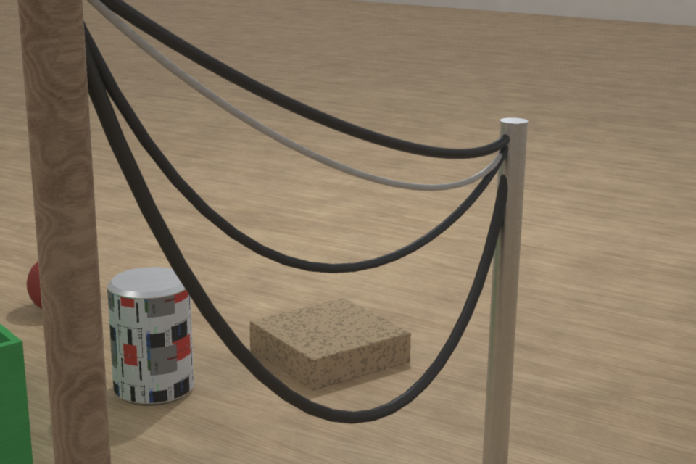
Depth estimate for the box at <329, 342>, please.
The box at <329, 342> sits about 106.3 cm away.
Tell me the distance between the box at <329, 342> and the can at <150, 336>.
It's about 17.9 cm.
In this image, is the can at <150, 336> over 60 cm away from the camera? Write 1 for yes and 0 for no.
1
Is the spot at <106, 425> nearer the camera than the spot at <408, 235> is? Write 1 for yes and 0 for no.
1
